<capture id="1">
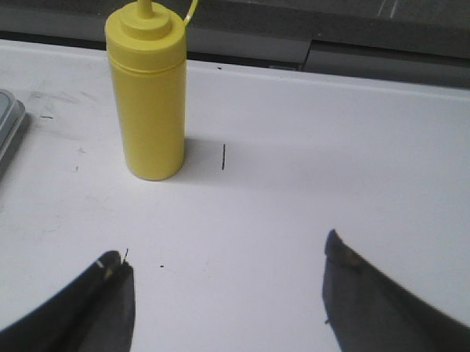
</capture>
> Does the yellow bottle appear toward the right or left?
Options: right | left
left
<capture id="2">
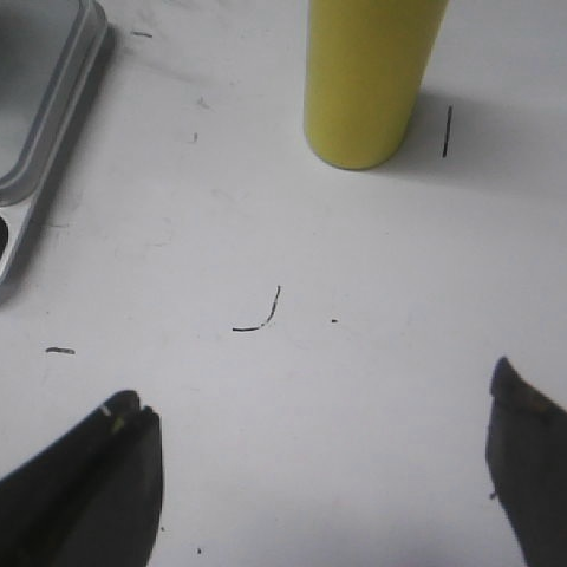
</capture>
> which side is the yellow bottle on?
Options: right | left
right
